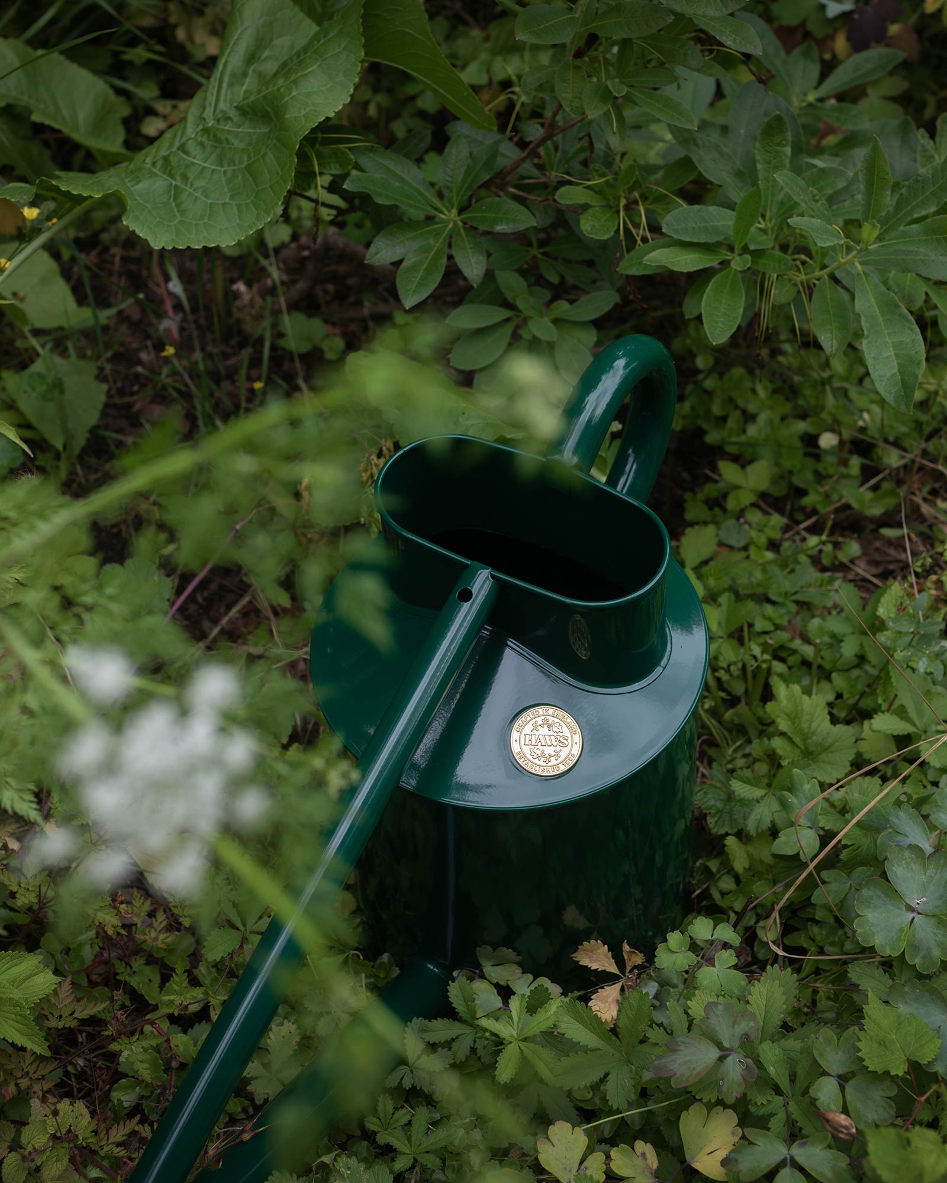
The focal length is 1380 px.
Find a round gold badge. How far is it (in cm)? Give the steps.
Pixel: (546, 740)
Endpoints: (510, 730), (580, 751)
Span in the image = √((580 − 510)² + (751 − 730)²) = 73 px
Physical span ≈ 3.8 cm
Distance = focal length × physical span ÷ span in the image = 1380 × 3.8 ÷ 73 = 71.8 cm
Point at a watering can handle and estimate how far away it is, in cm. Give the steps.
Pixel: (604, 403)
Endpoints: (606, 482), (641, 336)
Span in the image = √((641 − 606)² + (482 − 336)²) = 150 px
Physical span ≈ 8.7 cm
Distance = focal length × physical span ÷ span in the image = 1380 × 8.7 ÷ 150 = 80.0 cm
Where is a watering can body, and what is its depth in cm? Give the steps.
Pixel: (534, 687)
Endpoints: (510, 943), (609, 346)
Span in the image = √((609 − 510)² + (943 − 346)²) = 605 px
Physical span ≈ 33.2 cm
Distance = focal length × physical span ÷ span in the image = 1380 × 33.2 ÷ 605 = 75.7 cm
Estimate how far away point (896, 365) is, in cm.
90.0
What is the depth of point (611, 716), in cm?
73.9
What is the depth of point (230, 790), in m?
0.808
